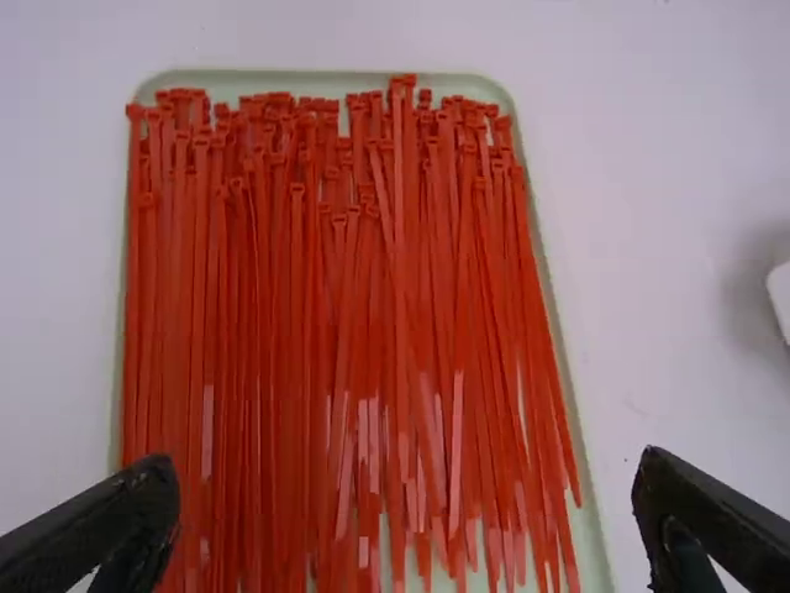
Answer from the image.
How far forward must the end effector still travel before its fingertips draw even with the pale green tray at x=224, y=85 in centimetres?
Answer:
~28.9 cm.
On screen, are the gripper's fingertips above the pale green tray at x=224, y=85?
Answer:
No.
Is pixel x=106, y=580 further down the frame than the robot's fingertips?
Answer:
Yes.
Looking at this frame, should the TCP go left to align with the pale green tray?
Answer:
Yes.
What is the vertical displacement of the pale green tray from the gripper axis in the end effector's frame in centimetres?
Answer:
Up 6.1 cm.
